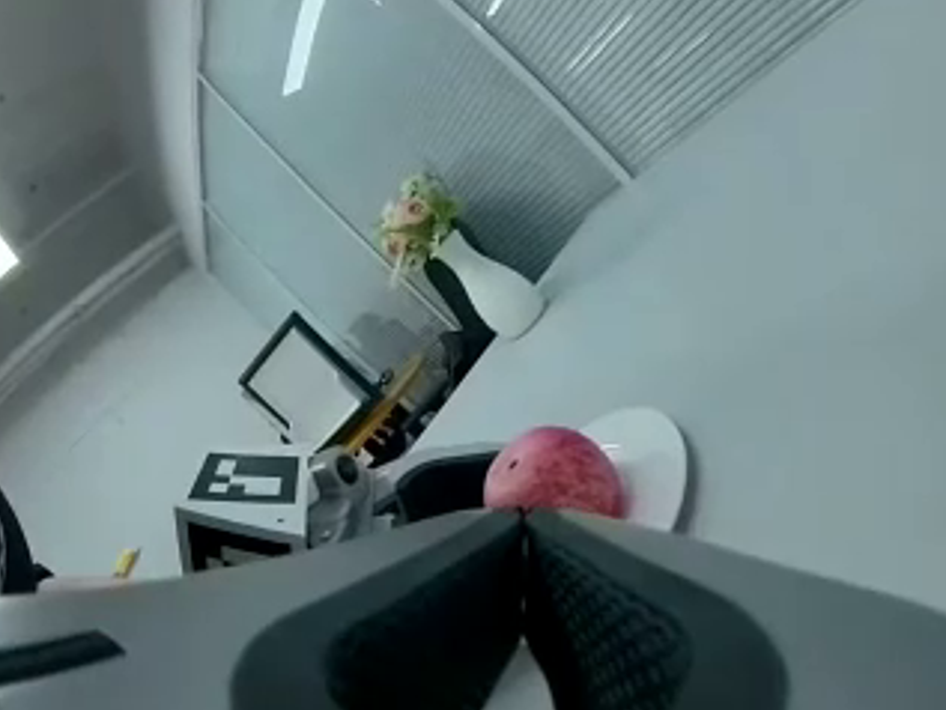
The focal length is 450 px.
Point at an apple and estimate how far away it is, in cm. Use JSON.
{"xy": [550, 466], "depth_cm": 21.7}
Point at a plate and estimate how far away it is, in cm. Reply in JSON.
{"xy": [643, 440], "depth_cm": 26.9}
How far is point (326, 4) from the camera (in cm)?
119.8
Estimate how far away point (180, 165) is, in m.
2.45
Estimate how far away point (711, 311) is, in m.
0.33
